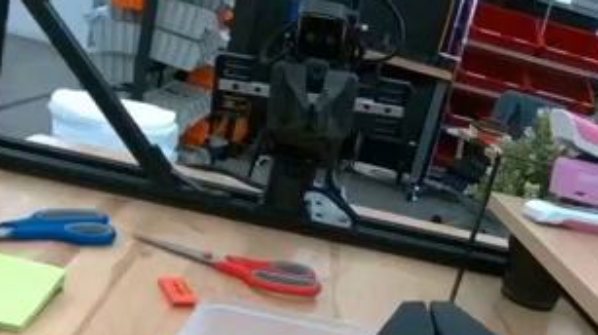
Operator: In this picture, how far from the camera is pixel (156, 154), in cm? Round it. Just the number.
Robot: 76
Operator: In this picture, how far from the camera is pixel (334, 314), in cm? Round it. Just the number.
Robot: 57
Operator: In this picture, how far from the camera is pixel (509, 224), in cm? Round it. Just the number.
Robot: 47
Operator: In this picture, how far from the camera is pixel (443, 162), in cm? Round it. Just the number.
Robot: 435
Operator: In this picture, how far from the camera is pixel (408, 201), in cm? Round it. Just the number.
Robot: 431
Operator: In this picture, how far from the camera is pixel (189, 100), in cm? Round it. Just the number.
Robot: 304
